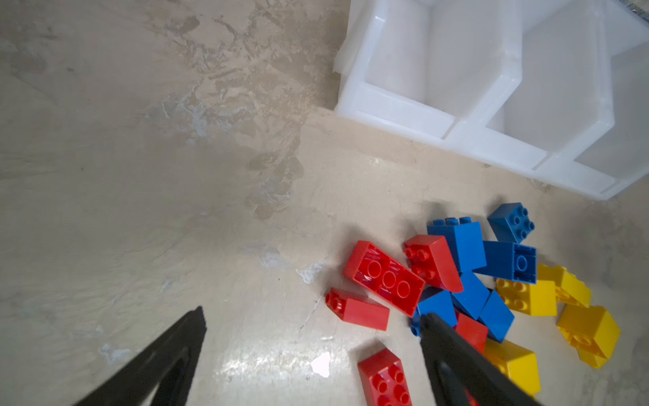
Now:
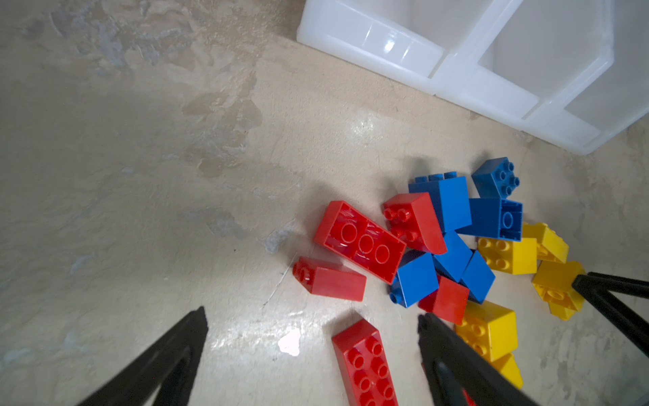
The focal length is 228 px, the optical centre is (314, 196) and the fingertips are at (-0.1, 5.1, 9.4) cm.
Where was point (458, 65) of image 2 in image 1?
[468, 128]
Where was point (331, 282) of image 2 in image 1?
[358, 312]
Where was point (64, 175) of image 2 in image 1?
[162, 217]
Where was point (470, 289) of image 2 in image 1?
[489, 327]
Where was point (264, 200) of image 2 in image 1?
[303, 238]
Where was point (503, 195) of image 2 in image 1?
[518, 238]
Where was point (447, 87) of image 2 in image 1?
[460, 145]
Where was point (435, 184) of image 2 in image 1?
[451, 228]
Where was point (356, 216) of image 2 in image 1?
[380, 254]
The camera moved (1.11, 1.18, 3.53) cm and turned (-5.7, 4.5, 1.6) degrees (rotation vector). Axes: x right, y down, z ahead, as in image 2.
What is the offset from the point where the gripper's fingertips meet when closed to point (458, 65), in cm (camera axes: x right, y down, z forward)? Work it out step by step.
Same point in image 1: (468, 128)
Lens distortion: small
With the camera's turn undone = (468, 128) rotated by (5.7, -4.5, -1.6) degrees = (446, 102)
Shift in y = 102 - 65 = 37 px
Pixels from centre = 102 - 196 = -94 px
Depth = (focal length · move down - pixels from centre · move ahead) / shift = (228 · 1.18 - (-94) · 3.53) / 37 = (269.04 - (-331.82)) / 37 = 600.86 / 37 = 16.2 cm
Right of the camera ≈ 10.3 cm
Down from the camera ≈ -8.8 cm
From the fingertips = (right, down, depth) - fingertips = (10.3, -8.8, 16.2) - (-0.1, 5.1, 9.4) = (10.4, -13.9, 6.8) cm
Between the fingers? no
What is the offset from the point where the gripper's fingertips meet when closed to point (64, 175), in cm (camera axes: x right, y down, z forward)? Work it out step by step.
Same point in image 1: (162, 217)
Lens distortion: small
With the camera's turn undone = (162, 217) rotated by (5.7, -4.5, -1.6) degrees = (136, 200)
Shift in x = 136 - 64 = 72 px
Pixels from centre = 136 - 314 = -178 px
Depth = (focal length · move right - pixels from centre · move ahead) / shift = (228 · 1.11 - (-178) · 3.53) / 72 = (253.08 - (-628.34)) / 72 = 881.42 / 72 = 12.2 cm
Right of the camera = (x - centre x) · depth / focal length = (64 - 314) · 12.2 / 228 = -13.4 cm
Down from the camera = (y - centre y) · depth / focal length = (175 - 196) · 12.2 / 228 = -1.1 cm
From the fingertips = (right, down, depth) - fingertips = (-13.4, -1.1, 12.2) - (-0.1, 5.1, 9.4) = (-13.3, -6.2, 2.8) cm
Between the fingers? no
